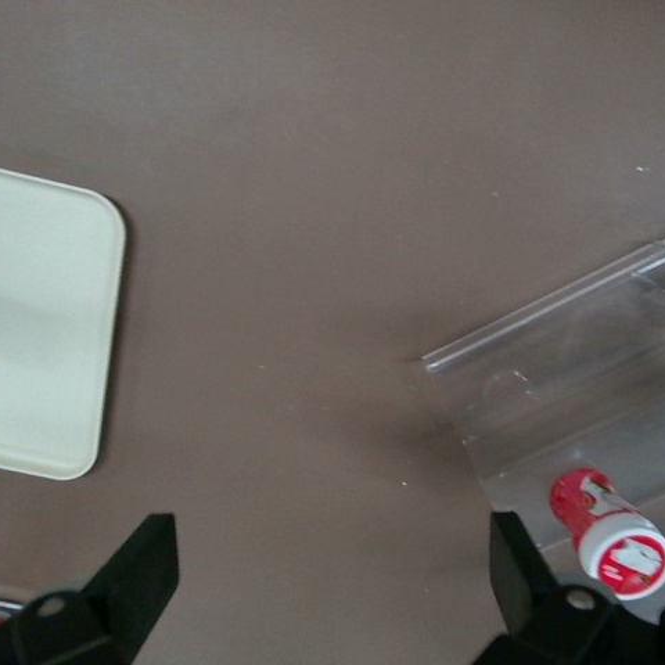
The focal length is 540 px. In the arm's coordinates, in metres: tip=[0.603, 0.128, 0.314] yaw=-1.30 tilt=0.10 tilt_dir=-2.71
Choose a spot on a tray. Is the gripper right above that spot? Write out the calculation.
Tray: at (18, 347)
Where the gripper would land: (353, 310)
Gap right in the image: about -0.296 m
Gap up in the image: about -0.024 m
Image right, in the arm's axes = (cos(yaw), sin(yaw)) = (cos(-1.30), sin(-1.30)) = (0.267, -0.964)
Image up, in the arm's axes = (-sin(yaw), cos(yaw)) = (0.964, 0.267)
Move = gap right * image right + gap up * image up = -0.296 * (0.267, -0.964) + (-0.024) * (0.964, 0.267) = (-0.102, 0.279) m
Target = tip + move = (0.603, 0.128) + (-0.102, 0.279) = (0.501, 0.407) m
Distance to move = sqrt((-0.102)^2 + 0.279^2) = 0.297 m
Lined up (within 0.02 m)? 0.297 >= 0.02, so no
